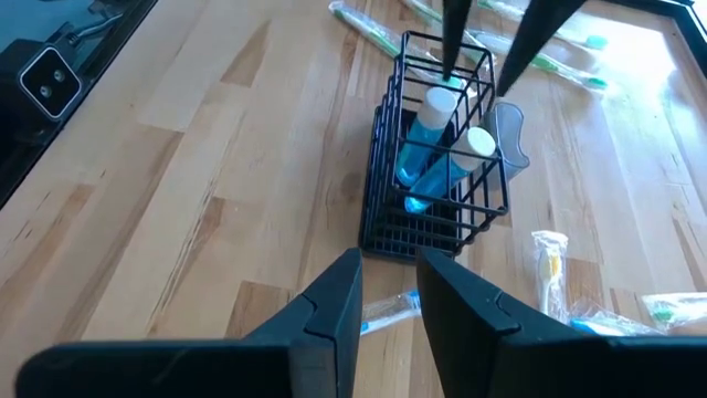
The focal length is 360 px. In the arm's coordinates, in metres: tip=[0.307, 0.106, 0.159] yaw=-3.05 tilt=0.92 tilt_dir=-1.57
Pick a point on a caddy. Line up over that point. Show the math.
Caddy: pixel (441, 166)
Going straight down, the gripper lands at: (347, 350)
Offset right in the image ≈ 0.056 m
Offset up in the image ≈ 0.108 m
Image right, in the arm's axes = (cos(yaw), sin(yaw)) = (cos(-3.05), sin(-3.05)) = (-0.996, -0.091)
Image up, in the arm's axes = (-sin(yaw), cos(yaw)) = (0.091, -0.996)
Move = offset right · image right + offset up · image up = 0.056 · (-0.996, -0.091) + 0.108 · (0.091, -0.996) = (-0.046, -0.113) m
New position = tip + move = (0.307, 0.106) + (-0.046, -0.113) = (0.261, -0.007) m
Length of the move = √((-0.046)² + (-0.113)²) = 0.122 m
Lined up before the move (within 0.02 m)? 0.122 ≥ 0.02, so no
